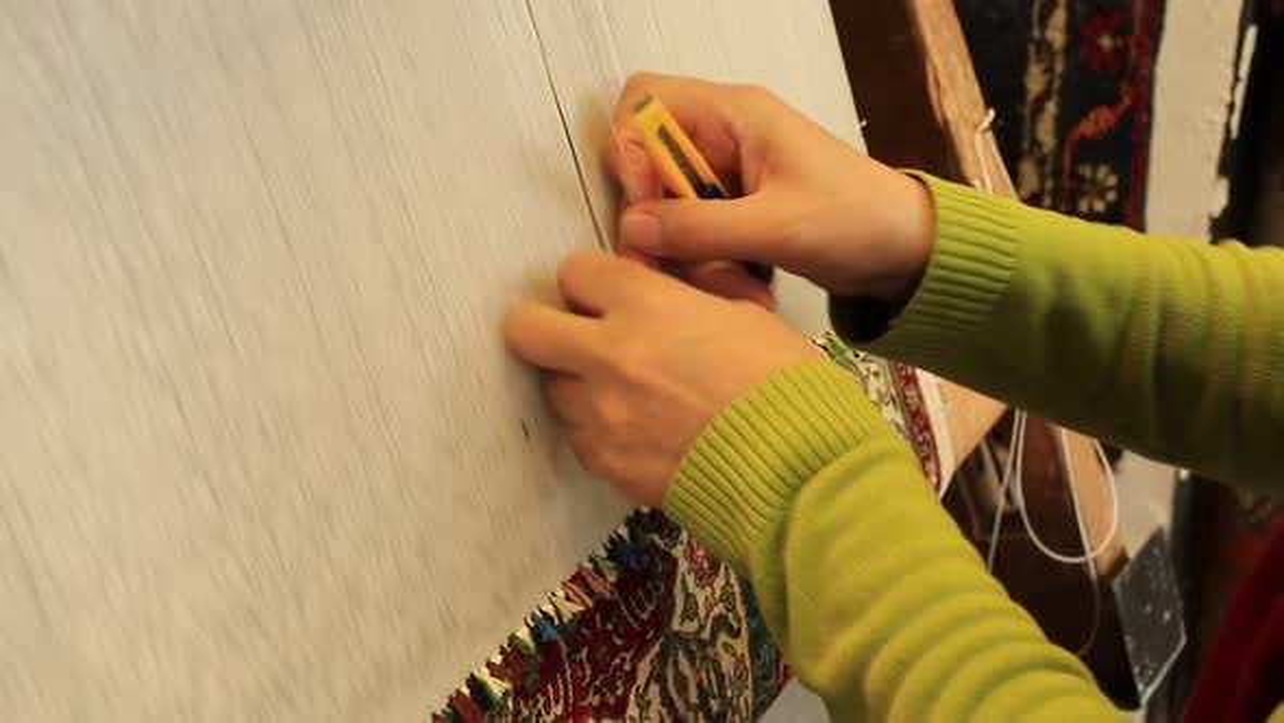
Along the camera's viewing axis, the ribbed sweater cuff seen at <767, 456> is 705 mm out.
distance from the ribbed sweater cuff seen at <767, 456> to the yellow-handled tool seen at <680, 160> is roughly 133 mm
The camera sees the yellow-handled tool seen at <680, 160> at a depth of 751 mm.
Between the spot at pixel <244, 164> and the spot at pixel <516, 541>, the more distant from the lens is the spot at pixel <516, 541>.
